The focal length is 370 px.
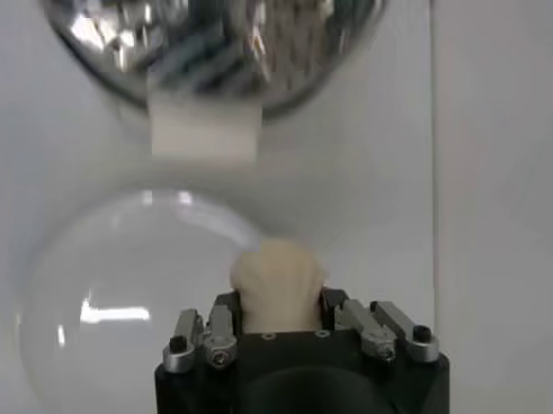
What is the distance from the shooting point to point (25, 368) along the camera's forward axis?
1.295ft

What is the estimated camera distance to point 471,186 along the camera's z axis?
58.9 centimetres

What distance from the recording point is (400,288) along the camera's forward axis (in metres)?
0.547

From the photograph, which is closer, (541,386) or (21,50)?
(21,50)

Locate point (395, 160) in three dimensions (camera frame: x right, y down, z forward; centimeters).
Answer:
(17.6, -6.9, 55.8)

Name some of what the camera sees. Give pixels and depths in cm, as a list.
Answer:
- white plate (115, 305): 43.1 cm

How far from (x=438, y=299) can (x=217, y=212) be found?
1.168ft

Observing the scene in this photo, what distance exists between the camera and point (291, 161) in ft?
1.679

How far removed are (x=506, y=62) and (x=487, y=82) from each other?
55mm

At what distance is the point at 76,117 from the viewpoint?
1.425 feet

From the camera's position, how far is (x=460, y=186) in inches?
22.93

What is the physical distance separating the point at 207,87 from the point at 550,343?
68.6 centimetres

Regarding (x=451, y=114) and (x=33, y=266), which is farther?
(x=451, y=114)

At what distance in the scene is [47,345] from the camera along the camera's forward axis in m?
0.404

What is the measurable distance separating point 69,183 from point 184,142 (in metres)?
0.226

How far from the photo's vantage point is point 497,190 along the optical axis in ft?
1.977

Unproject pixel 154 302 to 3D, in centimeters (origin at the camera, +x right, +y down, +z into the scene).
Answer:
(-14.9, 11.6, 44.5)

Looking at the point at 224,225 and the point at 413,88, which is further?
the point at 413,88
